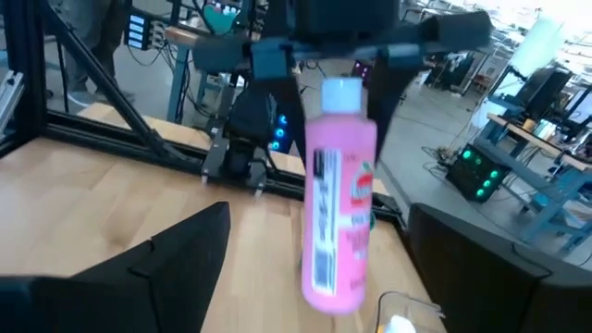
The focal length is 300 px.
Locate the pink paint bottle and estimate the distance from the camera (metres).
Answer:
(338,196), 0.181 metres

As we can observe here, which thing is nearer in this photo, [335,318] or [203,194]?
[335,318]

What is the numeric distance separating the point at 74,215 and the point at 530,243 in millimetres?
3488

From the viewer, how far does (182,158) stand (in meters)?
0.572

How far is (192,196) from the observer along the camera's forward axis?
52.6cm

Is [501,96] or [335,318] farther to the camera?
[501,96]

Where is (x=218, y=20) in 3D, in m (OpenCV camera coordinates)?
(-0.454, -0.856, 1.787)

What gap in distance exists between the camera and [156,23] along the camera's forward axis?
65.50 inches

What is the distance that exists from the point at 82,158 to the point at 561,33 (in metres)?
5.080

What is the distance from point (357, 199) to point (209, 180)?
0.443m

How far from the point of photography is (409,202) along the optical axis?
2710 mm

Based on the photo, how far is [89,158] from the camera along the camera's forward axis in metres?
0.523

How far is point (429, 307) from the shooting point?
0.481 m

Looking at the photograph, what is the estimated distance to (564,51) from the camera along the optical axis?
3.684 metres

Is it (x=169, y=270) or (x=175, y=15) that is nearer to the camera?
(x=169, y=270)

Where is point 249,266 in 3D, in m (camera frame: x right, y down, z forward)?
(-0.066, 0.149, 0.436)

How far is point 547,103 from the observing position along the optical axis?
3217 mm
